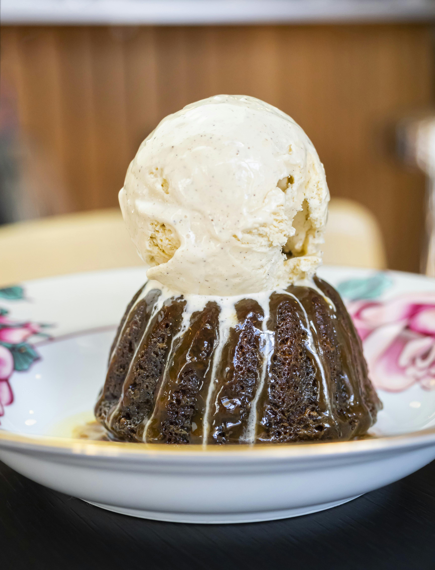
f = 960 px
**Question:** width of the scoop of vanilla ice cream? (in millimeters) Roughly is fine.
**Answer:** 57 millimetres

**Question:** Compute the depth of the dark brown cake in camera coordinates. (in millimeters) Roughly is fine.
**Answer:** 266 millimetres

